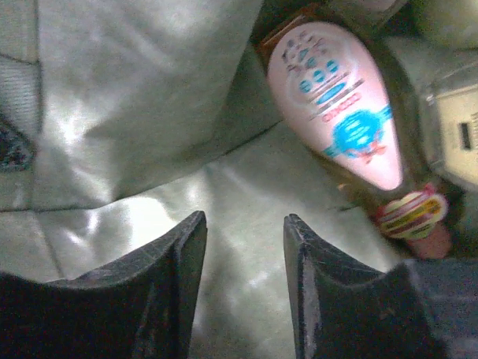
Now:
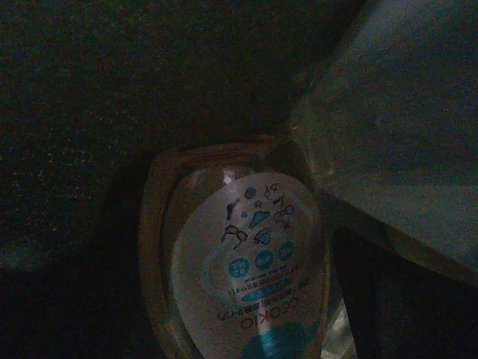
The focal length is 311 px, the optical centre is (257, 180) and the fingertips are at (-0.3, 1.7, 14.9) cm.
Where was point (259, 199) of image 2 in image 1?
[298, 43]
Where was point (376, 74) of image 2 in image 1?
out of view
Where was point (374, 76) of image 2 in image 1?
out of view
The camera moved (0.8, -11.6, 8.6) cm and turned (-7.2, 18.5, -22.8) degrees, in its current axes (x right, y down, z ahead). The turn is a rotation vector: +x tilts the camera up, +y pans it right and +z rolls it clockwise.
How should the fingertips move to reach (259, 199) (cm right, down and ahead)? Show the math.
Match in image 1: (298, 43)
Lens distortion: small
With the camera's turn undone = (298, 43) rotated by (7.2, -18.5, 22.8) degrees = (259, 6)
Disparity in y = 6 − 199 = -193 px
Pixels from centre = 6 − 180 = -174 px
Depth = (focal length × move down − pixels from centre × move ahead) ÷ disparity = (311 × (-11.6) − (-174) × 8.6) ÷ (-193) = (-3607.6 − (-1496.4)) ÷ (-193) = -2111.2 ÷ (-193) = 10.9 cm
Right of the camera = (x − centre x) × depth ÷ focal length = (259 − 257) × 10.9 ÷ 311 = 0.1 cm
Down from the camera = (y − centre y) × depth ÷ focal length = (199 − 180) × 10.9 ÷ 311 = 0.7 cm
Offset = (right, down, depth) − fingertips = (0.1, 0.7, 10.9) − (-0.3, 1.7, 14.9) = (0.4, -1.0, -4.0) cm
Between the fingers? no
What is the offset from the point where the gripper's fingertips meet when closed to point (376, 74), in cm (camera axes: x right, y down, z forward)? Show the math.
Match in image 1: out of view, so can't triangulate
Depth ≈ 15.1 cm
Right of the camera = (x − centre x) × depth ÷ focal length = (376 − 257) × 15.1 ÷ 311 = 5.8 cm
Down from the camera = (y − centre y) × depth ÷ focal length = (74 − 180) × 15.1 ÷ 311 = -5.1 cm
Offset = (right, down, depth) − fingertips = (5.8, -5.1, 15.1) − (-0.3, 1.7, 14.9) = (6.1, -6.8, 0.2) cm
Between the fingers? no
